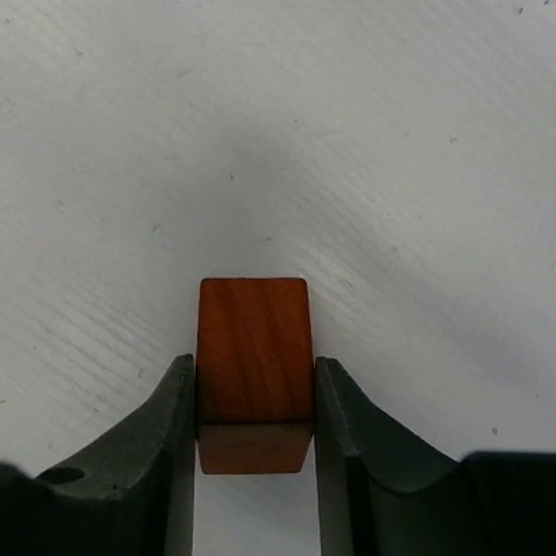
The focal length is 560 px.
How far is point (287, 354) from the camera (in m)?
0.135
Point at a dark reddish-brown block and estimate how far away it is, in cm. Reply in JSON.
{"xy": [254, 332], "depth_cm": 13.7}
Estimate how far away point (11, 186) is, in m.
0.146
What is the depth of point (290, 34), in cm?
14.5
